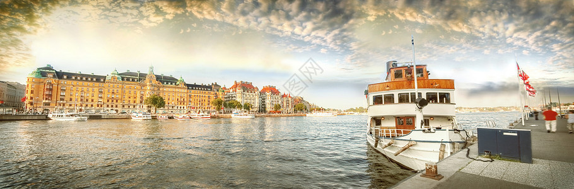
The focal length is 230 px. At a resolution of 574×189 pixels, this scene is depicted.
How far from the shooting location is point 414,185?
623 cm

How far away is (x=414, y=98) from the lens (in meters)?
16.6

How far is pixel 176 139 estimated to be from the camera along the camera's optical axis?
3097 cm

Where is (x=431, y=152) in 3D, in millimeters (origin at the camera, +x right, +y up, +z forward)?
(7847, -3177, 12516)

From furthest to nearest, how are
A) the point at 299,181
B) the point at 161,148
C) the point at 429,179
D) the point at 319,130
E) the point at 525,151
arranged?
the point at 319,130 > the point at 161,148 > the point at 299,181 > the point at 525,151 > the point at 429,179

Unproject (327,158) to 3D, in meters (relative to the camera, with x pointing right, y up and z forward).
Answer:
(3.37, -5.31, 19.06)

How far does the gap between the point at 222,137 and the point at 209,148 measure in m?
10.1

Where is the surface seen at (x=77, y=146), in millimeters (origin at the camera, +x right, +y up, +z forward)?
(-21802, -5426, 23969)

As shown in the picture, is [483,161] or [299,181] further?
[299,181]

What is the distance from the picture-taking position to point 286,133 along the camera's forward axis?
42750 millimetres

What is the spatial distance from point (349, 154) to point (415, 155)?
7.88 metres

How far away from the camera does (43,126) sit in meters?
48.0

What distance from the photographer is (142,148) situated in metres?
23.4

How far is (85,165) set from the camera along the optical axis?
16016mm

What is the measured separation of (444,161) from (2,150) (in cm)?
3496

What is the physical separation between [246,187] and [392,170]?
30.9 feet

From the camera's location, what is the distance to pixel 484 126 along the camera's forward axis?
5372 cm

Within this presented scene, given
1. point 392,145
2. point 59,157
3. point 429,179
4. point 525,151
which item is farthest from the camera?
point 59,157

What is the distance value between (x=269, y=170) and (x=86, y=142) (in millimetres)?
24873

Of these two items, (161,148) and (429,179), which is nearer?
(429,179)

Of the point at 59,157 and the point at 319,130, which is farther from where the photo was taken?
the point at 319,130

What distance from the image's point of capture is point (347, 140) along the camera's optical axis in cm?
3095

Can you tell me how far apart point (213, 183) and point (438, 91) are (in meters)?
15.8
